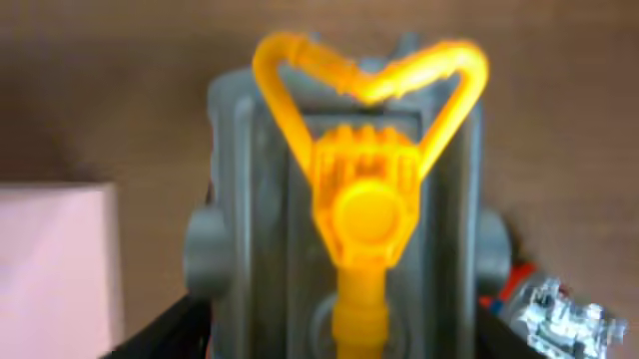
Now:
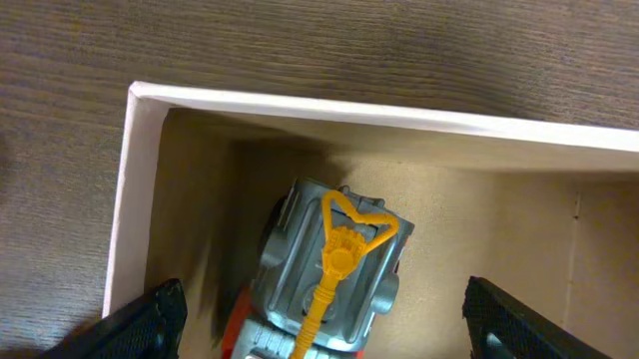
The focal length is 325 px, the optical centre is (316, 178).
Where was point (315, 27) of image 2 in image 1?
out of view
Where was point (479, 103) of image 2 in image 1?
[36, 126]
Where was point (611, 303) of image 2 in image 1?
[153, 262]
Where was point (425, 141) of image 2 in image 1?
out of view
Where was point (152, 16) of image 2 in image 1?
out of view
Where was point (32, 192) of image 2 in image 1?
out of view
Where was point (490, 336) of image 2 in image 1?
on the gripper
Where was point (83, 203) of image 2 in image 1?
out of view
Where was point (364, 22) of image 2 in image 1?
out of view
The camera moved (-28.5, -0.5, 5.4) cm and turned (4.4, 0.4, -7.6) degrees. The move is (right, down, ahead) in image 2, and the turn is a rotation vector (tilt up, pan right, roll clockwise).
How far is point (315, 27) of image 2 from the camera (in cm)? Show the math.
Same point in image 1: out of view, so can't triangulate
Depth by eye ≈ 18.1 cm
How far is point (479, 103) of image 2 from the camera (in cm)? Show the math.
Same point in image 1: (36, 126)
Lens distortion: small
Without the rotation = (36, 126) rotated by (-4.4, -0.4, 7.6) degrees = (44, 115)
Disparity in x = 44 - 479 = -435 px
Pixels from centre = 44 - 316 = -272 px
Depth = (focal length × move right - pixels from centre × move ahead) / disparity = (325 × (-28.5) - (-272) × 5.4) / (-435) = (-9262.5 - (-1468.8)) / (-435) = -7793.7 / (-435) = 17.9 cm
